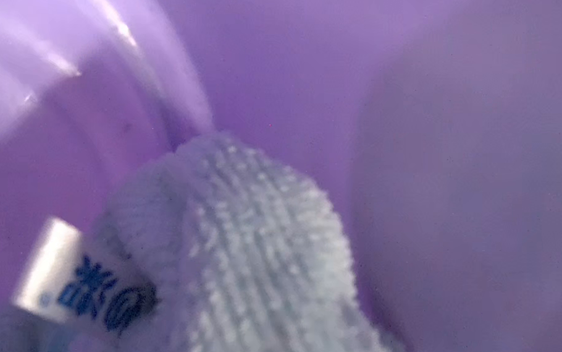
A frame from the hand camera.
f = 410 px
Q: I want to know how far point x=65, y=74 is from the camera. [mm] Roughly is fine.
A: 84 millimeters
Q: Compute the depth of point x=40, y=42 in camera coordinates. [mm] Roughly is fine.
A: 79 millimeters
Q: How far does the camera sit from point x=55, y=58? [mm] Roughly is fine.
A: 82 millimeters
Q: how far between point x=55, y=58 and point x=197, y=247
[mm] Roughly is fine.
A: 53 millimeters
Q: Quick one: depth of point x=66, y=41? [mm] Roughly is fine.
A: 81 millimeters
